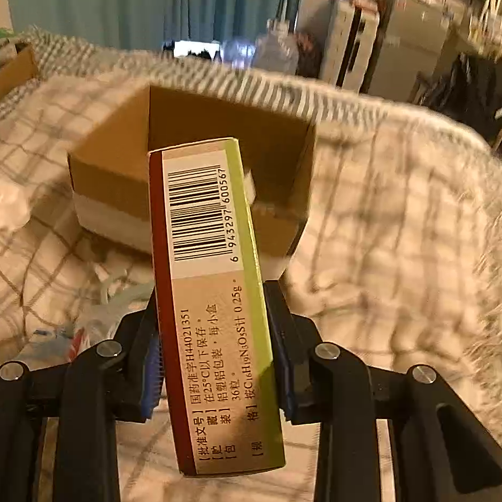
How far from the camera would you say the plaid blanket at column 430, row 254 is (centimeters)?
35.6
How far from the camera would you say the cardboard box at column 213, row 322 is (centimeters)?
8.4
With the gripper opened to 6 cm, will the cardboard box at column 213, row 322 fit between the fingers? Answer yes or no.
Yes
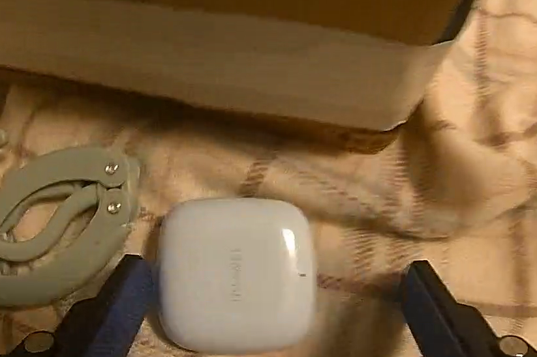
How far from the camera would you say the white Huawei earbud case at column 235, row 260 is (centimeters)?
11.4
